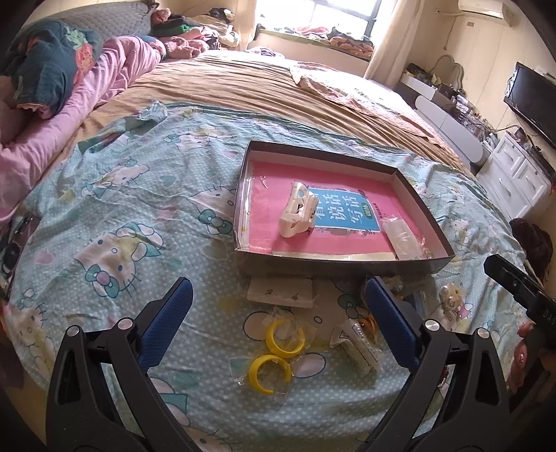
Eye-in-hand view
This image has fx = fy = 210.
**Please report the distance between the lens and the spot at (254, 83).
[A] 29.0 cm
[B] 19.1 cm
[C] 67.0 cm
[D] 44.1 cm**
[C] 67.0 cm

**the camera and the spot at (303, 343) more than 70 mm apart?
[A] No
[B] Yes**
[B] Yes

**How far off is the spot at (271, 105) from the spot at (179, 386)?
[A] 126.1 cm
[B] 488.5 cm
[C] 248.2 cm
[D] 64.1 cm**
[D] 64.1 cm

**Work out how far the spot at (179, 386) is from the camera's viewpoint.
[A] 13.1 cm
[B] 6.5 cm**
[A] 13.1 cm

